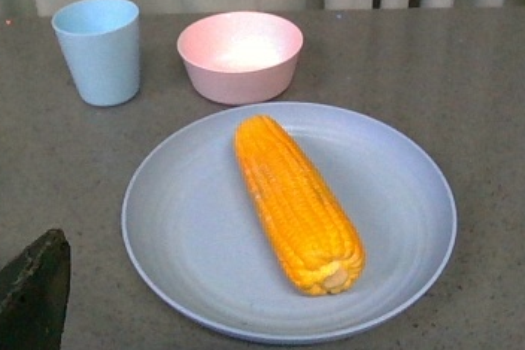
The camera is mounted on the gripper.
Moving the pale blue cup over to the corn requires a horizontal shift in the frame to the right.
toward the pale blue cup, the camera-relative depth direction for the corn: farther
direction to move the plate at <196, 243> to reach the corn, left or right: right
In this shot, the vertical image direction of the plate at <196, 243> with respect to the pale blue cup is down.
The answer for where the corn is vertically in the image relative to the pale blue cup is down.
